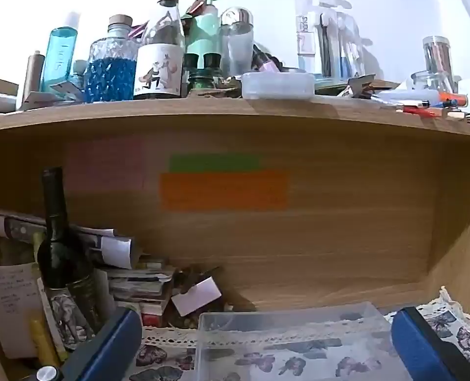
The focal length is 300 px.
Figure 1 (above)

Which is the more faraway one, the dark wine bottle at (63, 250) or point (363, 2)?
point (363, 2)
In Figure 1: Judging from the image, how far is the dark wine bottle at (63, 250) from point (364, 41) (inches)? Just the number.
23.4
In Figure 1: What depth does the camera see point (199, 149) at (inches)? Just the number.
18.9
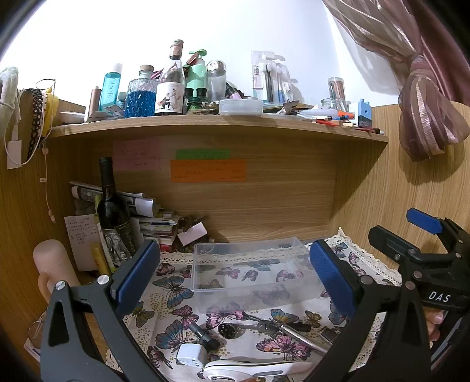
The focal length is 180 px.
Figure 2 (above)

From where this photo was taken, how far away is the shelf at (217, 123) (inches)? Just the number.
10.0
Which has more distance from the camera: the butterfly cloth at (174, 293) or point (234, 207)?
point (234, 207)
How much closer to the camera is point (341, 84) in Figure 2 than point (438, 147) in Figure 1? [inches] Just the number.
3.4
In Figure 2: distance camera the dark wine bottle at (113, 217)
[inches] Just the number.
11.2
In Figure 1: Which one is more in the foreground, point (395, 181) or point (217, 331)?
point (217, 331)
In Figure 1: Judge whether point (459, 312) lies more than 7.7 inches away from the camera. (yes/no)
Yes
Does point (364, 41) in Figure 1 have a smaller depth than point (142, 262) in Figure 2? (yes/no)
No
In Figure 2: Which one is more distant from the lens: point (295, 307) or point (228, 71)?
point (228, 71)
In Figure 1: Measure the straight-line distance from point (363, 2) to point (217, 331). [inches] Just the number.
25.7
